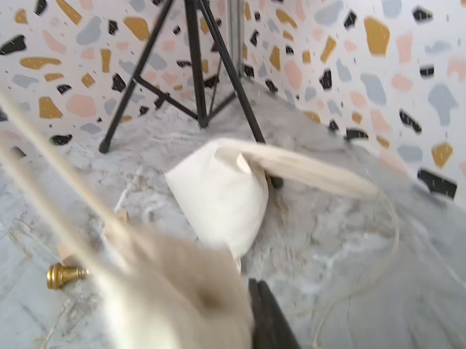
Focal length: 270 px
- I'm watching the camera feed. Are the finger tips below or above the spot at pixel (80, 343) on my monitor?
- above
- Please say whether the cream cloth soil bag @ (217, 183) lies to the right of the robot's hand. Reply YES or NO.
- NO
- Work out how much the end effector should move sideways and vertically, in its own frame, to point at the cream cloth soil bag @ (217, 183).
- left by 0.013 m, down by 0.104 m
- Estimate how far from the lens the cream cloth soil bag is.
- 0.332 m
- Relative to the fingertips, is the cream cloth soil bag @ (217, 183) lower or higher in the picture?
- higher
